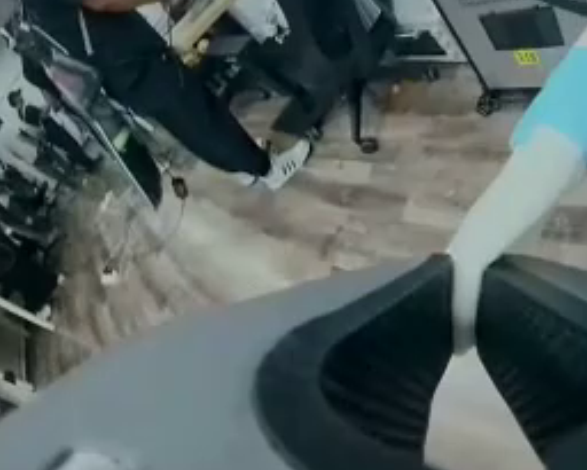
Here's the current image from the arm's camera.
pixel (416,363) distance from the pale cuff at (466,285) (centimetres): 2.7
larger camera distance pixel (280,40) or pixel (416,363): pixel (280,40)
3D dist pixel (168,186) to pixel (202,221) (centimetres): 80.8
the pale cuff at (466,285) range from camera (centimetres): 10.3
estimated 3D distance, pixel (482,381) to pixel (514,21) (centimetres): 89.1
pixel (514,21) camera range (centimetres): 60.4
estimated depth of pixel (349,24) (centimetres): 93.8
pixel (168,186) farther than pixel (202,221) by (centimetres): 64.3
